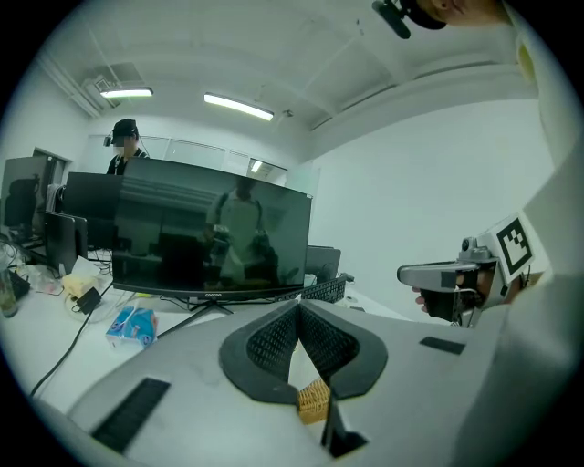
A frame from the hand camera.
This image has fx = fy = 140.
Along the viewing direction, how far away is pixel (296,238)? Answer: 48.2 cm.
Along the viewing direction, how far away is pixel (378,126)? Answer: 155.9 cm.
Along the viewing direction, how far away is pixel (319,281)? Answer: 64.9 cm.
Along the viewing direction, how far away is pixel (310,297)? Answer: 48.9 cm.
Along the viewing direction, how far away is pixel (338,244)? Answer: 183.1 cm.
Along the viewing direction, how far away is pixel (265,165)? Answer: 297.1 cm.
